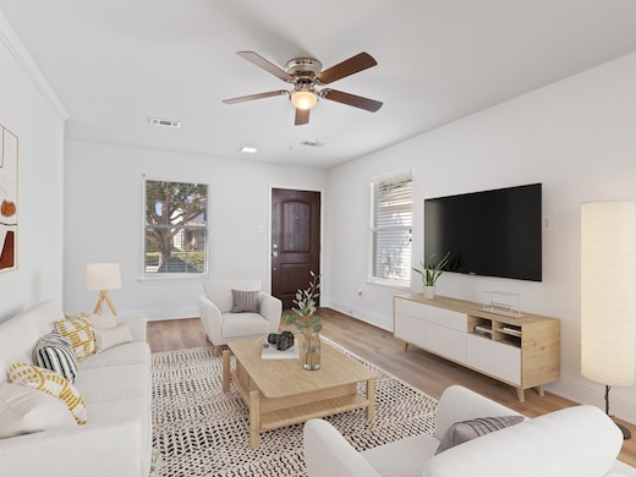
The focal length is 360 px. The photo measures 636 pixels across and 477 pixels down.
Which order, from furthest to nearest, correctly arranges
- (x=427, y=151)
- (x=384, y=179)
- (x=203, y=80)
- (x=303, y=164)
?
(x=303, y=164) > (x=384, y=179) > (x=427, y=151) > (x=203, y=80)

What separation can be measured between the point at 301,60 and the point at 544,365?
3099mm

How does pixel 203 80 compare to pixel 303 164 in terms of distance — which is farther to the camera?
pixel 303 164

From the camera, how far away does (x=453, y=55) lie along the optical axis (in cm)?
270

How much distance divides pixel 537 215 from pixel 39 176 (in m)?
4.46

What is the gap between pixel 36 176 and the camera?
313cm

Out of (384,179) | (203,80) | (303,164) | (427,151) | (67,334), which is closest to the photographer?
(67,334)

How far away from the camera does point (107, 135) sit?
4.73 metres

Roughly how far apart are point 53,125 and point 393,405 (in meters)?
4.23

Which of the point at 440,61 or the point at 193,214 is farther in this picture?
the point at 193,214

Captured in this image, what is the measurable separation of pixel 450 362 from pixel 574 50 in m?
2.94

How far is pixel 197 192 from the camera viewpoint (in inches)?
228

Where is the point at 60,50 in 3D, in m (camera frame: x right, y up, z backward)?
(-1.91, 1.39, -2.64)

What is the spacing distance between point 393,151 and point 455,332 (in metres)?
2.73

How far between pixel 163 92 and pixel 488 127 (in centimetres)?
324

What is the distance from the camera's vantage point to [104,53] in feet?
8.79

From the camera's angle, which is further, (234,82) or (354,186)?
(354,186)

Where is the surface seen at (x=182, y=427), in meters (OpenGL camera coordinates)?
(-0.92, -1.28, -2.41)

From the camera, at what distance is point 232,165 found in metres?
6.00

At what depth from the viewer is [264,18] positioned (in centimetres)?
225

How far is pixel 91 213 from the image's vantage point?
5.12 m

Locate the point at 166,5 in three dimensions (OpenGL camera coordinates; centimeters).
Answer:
(-90, 139, -215)

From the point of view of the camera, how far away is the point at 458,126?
4.11 meters
